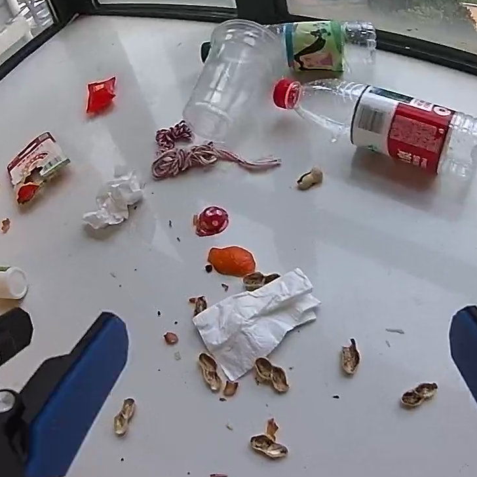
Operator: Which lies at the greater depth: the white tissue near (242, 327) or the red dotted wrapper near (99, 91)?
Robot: Checking the white tissue near (242, 327) against the red dotted wrapper near (99, 91), the farther from the camera turns out to be the red dotted wrapper.
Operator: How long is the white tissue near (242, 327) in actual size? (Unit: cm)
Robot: Along its longest axis, the white tissue near (242, 327) measures 9.6 centimeters.
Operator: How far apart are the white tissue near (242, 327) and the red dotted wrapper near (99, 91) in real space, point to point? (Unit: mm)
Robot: The white tissue near (242, 327) and the red dotted wrapper near (99, 91) are 403 millimeters apart.
